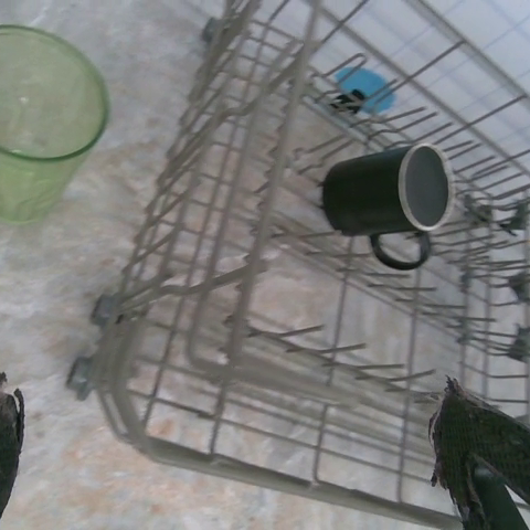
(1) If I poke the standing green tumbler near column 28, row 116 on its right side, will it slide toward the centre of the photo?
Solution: no
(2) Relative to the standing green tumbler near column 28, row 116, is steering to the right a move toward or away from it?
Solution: away from
